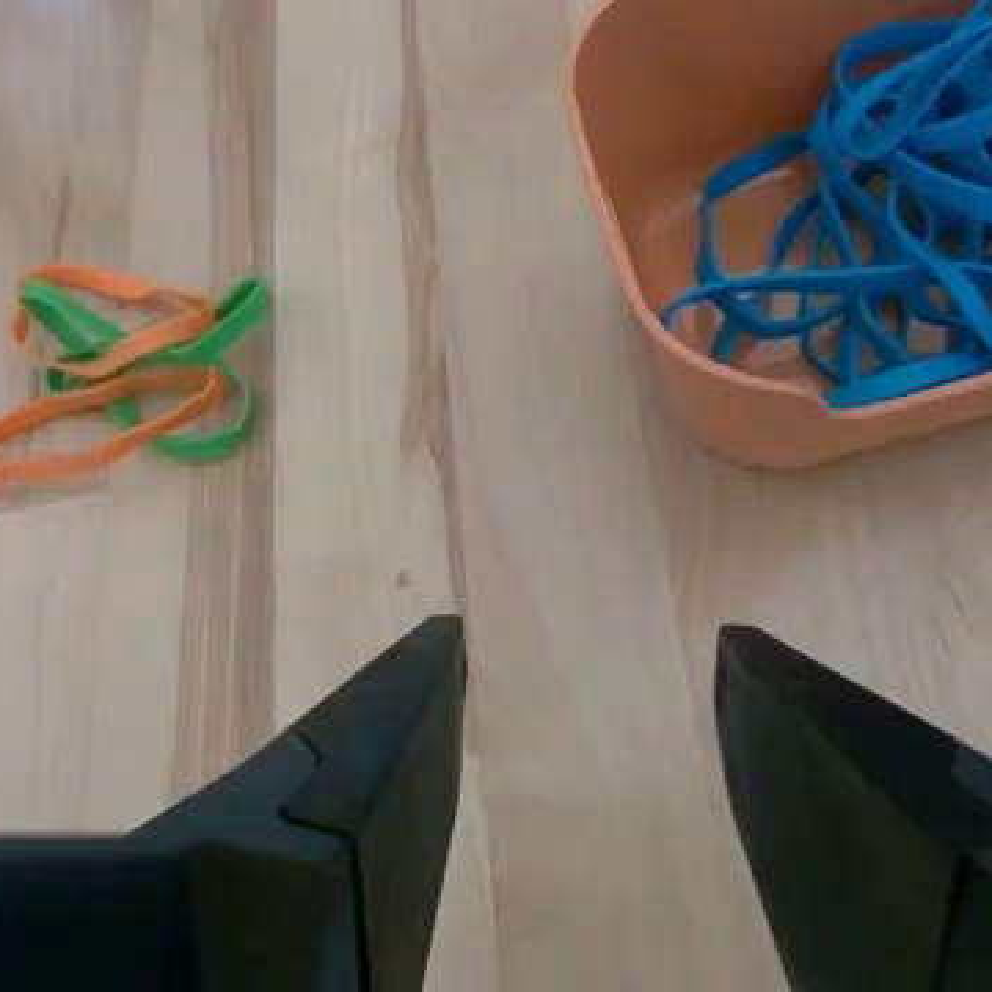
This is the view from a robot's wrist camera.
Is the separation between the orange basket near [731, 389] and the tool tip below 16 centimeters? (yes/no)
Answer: yes
